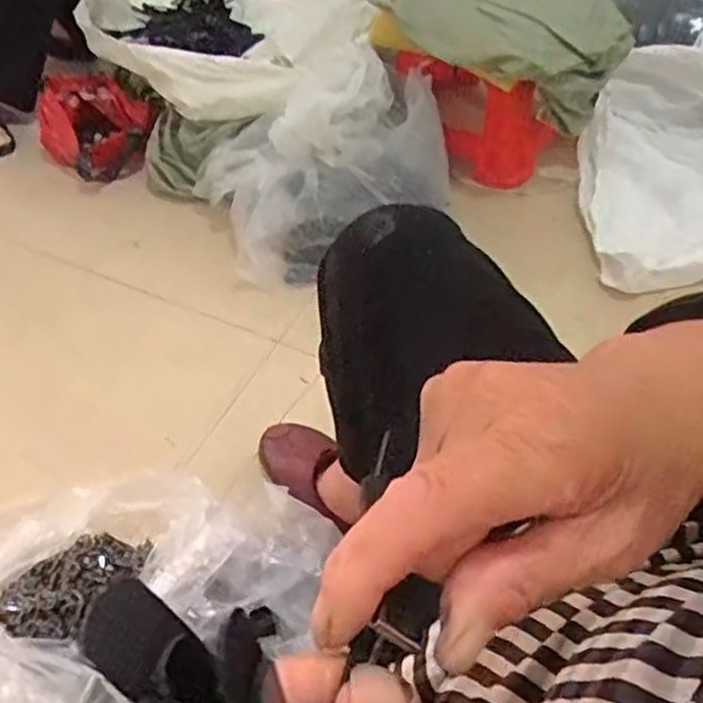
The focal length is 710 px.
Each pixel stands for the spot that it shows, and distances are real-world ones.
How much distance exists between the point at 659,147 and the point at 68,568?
122.1 cm

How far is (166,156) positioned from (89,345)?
1.325ft

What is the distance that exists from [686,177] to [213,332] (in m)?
0.903

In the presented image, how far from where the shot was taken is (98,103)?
1433 mm

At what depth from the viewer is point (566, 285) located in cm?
118.7

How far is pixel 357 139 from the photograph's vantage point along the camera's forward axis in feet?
3.788

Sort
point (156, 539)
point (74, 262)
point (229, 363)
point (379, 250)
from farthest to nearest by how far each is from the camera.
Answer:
point (74, 262) → point (229, 363) → point (156, 539) → point (379, 250)

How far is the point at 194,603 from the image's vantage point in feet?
2.331

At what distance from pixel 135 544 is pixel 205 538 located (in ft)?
0.646

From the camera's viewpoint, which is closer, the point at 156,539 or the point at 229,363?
the point at 156,539

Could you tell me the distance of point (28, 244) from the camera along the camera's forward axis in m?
1.327

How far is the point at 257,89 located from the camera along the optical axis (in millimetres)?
1200

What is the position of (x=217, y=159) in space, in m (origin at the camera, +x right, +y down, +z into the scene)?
(-0.232, -0.333, 1.240)

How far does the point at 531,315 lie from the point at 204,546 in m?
0.421

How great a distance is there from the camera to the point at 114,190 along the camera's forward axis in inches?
54.38

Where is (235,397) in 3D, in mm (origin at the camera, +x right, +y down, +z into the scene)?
(-175, 69, 1078)

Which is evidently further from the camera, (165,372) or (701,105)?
(701,105)

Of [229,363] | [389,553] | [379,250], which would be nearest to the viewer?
[389,553]

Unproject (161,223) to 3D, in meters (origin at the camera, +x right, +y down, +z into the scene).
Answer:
(-0.345, -0.232, 1.301)

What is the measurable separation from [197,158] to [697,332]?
1206 mm

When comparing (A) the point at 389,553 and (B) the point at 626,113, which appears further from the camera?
(B) the point at 626,113

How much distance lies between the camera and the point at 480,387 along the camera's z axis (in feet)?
0.623

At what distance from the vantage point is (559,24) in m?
1.079
